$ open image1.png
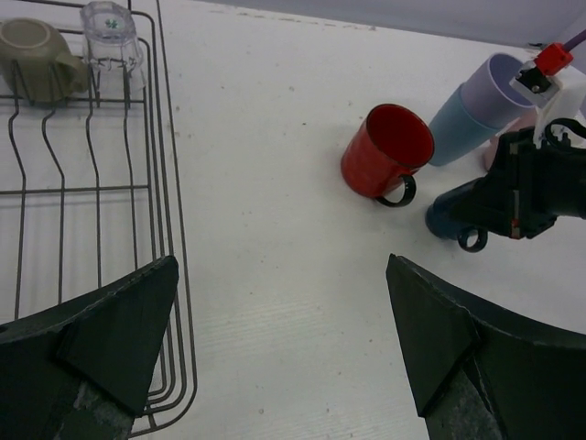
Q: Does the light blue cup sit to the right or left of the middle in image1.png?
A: right
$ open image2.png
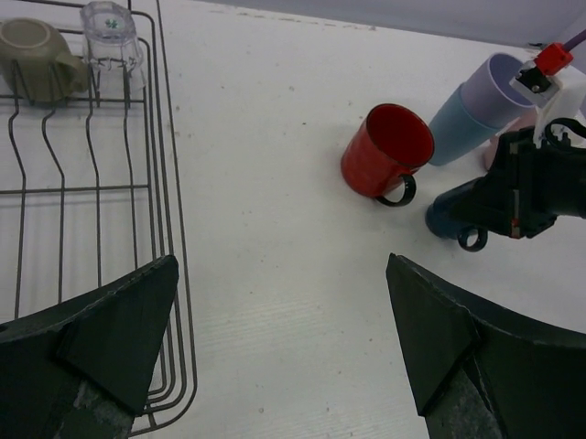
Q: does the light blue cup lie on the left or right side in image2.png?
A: right
